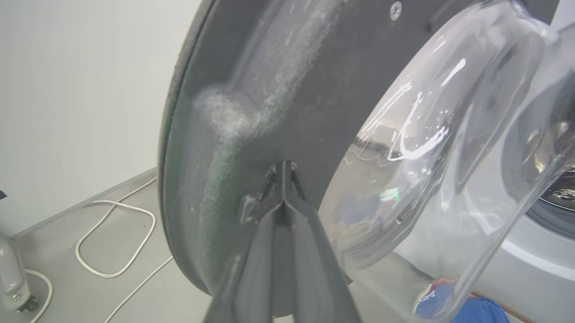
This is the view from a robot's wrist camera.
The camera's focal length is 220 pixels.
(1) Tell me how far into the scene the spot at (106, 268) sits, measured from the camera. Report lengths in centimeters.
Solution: The distance between the camera and the spot at (106, 268) comes out to 60.7 cm.
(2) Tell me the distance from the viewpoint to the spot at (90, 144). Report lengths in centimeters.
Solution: From the viewpoint of this photo, the spot at (90, 144) is 65.4 cm away.
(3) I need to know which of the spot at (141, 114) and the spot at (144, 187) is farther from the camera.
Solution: For the spot at (141, 114) versus the spot at (144, 187), the deeper object is the spot at (144, 187).
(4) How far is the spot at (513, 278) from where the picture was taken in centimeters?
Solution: The depth at the spot at (513, 278) is 44.1 cm.
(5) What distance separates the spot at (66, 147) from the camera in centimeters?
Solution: From the lens, the spot at (66, 147) is about 61.3 cm away.
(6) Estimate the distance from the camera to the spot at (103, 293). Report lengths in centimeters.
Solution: In this image, the depth of the spot at (103, 293) is roughly 55.2 cm.
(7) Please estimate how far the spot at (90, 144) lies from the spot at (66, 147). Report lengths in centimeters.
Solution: The actual distance between the spot at (90, 144) and the spot at (66, 147) is close to 5.7 cm.
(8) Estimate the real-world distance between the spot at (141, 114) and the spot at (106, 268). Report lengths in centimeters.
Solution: Taking depth into account, the spot at (141, 114) and the spot at (106, 268) are 46.7 cm apart.
